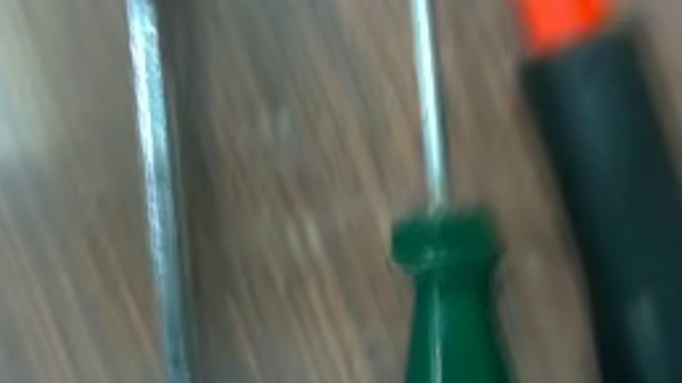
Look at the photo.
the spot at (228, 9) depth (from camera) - 132 mm
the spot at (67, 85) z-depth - 134 mm
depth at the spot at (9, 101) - 135 mm
